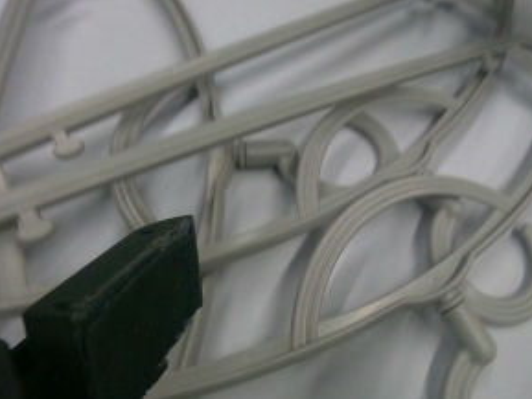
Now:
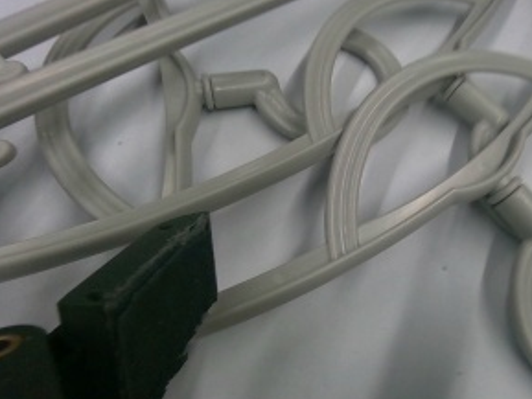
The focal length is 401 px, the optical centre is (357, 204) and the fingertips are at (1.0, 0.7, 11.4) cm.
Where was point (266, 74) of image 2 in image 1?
[288, 144]
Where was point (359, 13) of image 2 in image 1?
[355, 110]
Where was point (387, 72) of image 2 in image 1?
[380, 148]
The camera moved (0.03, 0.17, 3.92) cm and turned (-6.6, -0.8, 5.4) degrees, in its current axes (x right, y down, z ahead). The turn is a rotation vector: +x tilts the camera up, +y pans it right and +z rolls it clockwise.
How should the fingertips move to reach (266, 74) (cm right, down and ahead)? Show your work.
Match in image 1: (288, 144)
Lens distortion: small
Without the rotation = (288, 144) rotated by (6.6, 0.8, -5.4) degrees = (285, 103)
Parallax in y = 103 - 74 = 29 px
Pixels from centre = 103 - 204 = -101 px
Depth = (focal length * move down - pixels from centre * move ahead) / parallax = (401 * 0.17 - (-101) * 3.92) / 29 = (68.17 - (-395.92)) / 29 = 464.09 / 29 = 16.0 cm
Right of the camera = (x - centre x) * depth / focal length = (266 - 357) * 16.0 / 401 = -3.6 cm
Down from the camera = (y - centre y) * depth / focal length = (74 - 204) * 16.0 / 401 = -5.2 cm
Offset = (right, down, depth) - fingertips = (-3.6, -5.2, 16.0) - (1.0, 0.7, 11.4) = (-4.6, -5.9, 4.6) cm
Between the fingers? no
